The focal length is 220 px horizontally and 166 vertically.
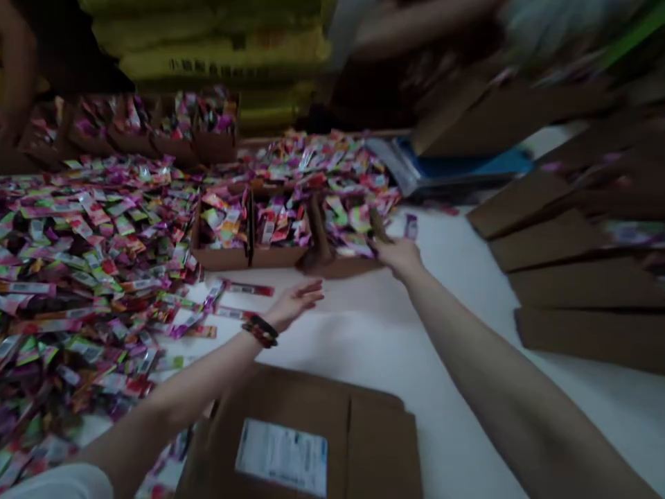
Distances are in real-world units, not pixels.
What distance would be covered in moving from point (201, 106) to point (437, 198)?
733 millimetres

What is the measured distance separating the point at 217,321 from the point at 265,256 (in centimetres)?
23.0

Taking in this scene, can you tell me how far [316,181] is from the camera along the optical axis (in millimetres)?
623

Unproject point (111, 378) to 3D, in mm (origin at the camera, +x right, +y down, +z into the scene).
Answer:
(-420, 355, 302)

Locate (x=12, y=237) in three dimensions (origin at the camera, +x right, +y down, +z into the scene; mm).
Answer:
(-609, -34, 215)

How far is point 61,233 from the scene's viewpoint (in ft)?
0.858

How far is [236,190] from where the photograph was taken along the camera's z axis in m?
0.432

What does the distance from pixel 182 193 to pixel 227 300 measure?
0.402 metres

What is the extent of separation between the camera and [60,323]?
24.9cm

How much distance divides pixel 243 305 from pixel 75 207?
47.3cm

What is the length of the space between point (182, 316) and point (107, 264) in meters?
0.233

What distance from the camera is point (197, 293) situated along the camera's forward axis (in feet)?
1.477

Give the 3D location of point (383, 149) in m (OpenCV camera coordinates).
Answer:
(0.132, -0.392, 0.764)

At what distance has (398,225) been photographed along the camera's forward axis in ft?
2.391

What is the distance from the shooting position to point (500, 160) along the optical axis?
0.815 m

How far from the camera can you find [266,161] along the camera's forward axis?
2.330 ft

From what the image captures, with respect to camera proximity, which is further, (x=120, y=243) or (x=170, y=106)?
(x=170, y=106)

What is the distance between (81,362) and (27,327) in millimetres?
140

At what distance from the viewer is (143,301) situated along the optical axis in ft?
1.259
